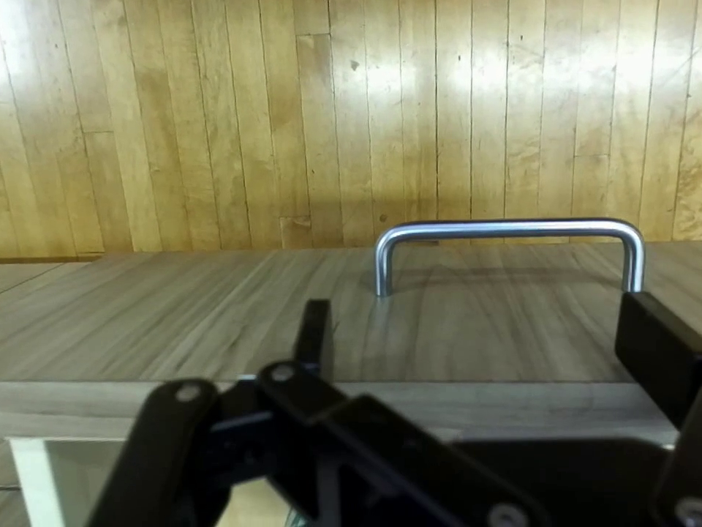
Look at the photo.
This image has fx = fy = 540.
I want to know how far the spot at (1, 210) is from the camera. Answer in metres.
~1.067 metres
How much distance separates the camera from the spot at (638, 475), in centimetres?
~8.6 centimetres
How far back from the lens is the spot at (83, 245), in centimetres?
~105.8 centimetres
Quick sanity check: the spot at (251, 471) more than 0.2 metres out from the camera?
No
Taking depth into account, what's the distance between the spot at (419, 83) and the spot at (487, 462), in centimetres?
~85.4 centimetres
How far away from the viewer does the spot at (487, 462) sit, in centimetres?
~9.0 centimetres
